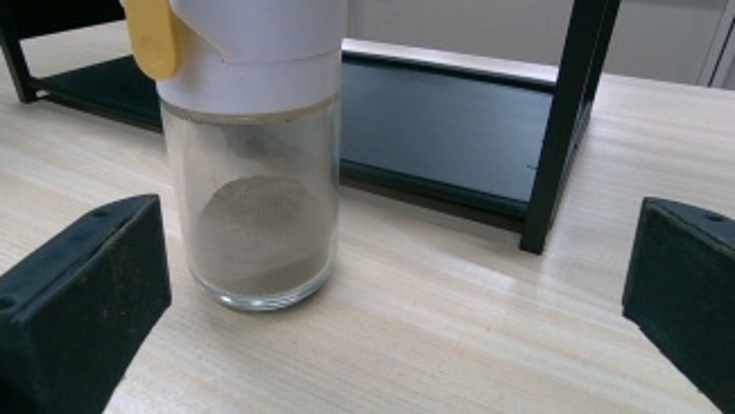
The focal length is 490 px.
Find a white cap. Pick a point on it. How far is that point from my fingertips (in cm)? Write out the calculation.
Where the fingertips would meet: pixel (386, 207), depth ≈ 11.2 cm
White cap: pixel (236, 48), depth ≈ 14.9 cm
Ahead = object depth − fingertip depth = 14.9 − 11.2 = 3.7 cm
Right of the fingertips ≈ -4.2 cm
Down from the fingertips ≈ -4.6 cm
Straight-line distance = √(ahead² + right² + down²) = √(3.7² + (-4.2)² + (-4.6)²) = 7.2 cm
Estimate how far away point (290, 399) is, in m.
0.17
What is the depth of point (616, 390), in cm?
17.3
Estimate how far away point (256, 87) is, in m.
0.16
